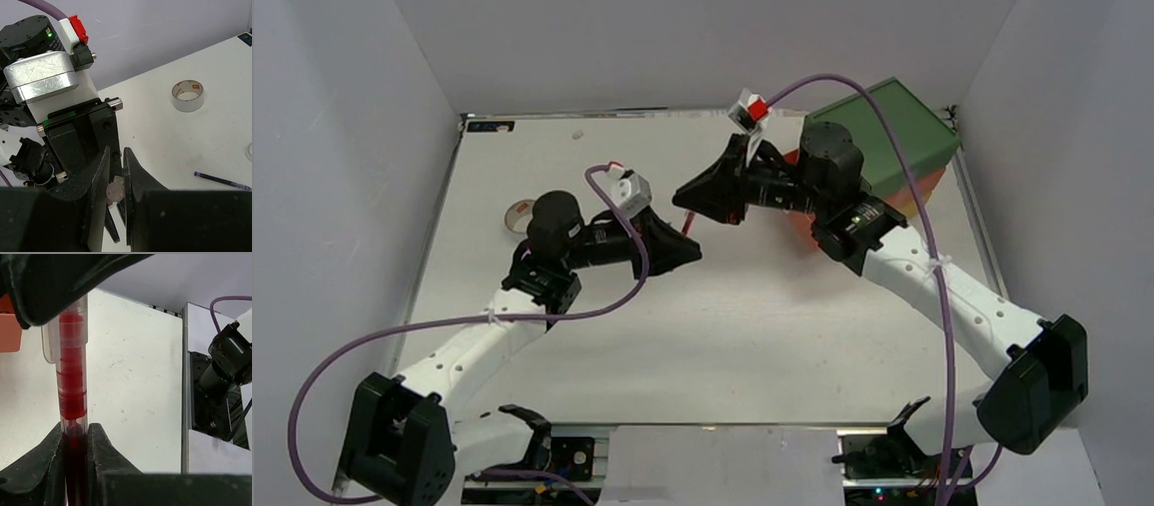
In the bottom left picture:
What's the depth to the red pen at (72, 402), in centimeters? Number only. 9.6
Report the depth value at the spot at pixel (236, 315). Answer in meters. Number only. 0.796
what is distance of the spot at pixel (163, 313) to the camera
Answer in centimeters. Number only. 72.1
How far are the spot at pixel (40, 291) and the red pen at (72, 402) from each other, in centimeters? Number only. 4.5
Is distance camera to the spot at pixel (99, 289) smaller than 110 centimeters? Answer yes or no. Yes.
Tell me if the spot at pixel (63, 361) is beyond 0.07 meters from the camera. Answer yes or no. Yes.
